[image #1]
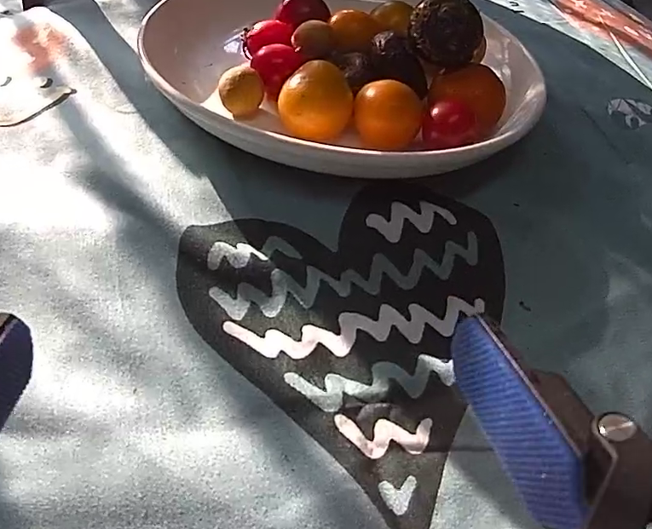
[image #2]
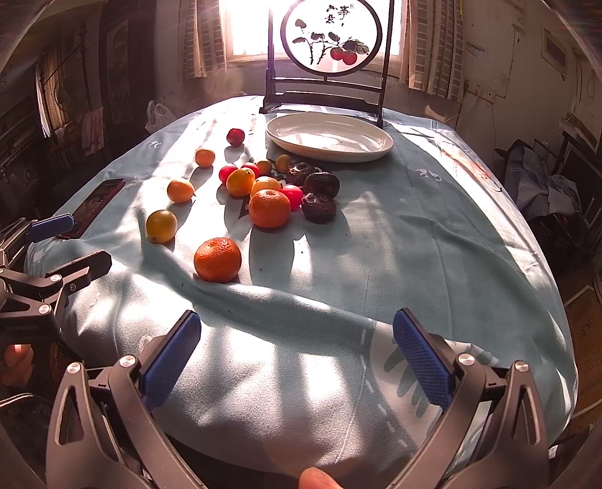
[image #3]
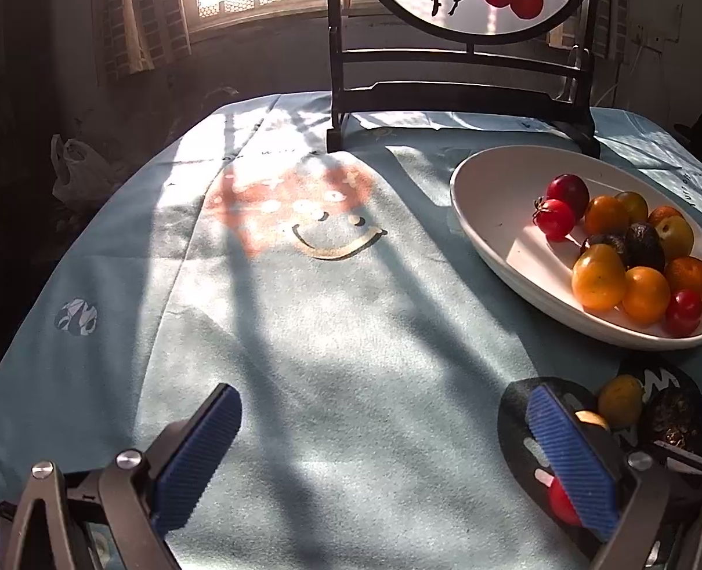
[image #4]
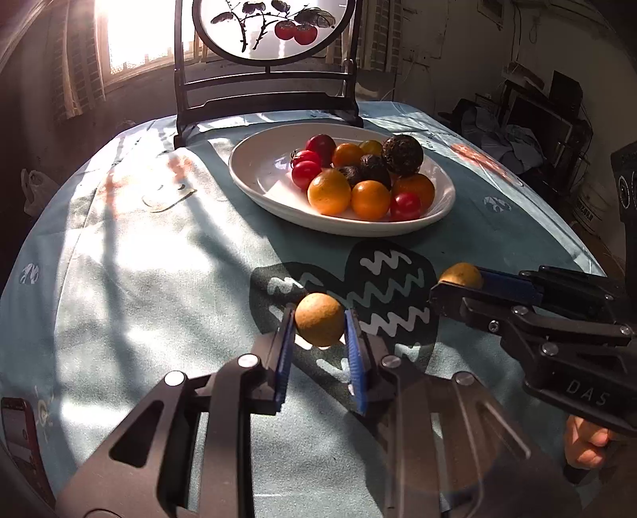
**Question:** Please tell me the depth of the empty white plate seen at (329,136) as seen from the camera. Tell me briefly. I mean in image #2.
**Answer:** Its depth is about 45.9 centimeters.

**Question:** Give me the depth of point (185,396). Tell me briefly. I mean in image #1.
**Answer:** Somewhere near 18.2 centimeters.

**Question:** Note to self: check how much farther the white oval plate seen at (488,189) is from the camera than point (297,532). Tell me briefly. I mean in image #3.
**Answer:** The gap is 15.4 centimeters.

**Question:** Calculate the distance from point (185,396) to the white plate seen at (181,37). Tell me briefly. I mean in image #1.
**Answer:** ~23.9 centimeters

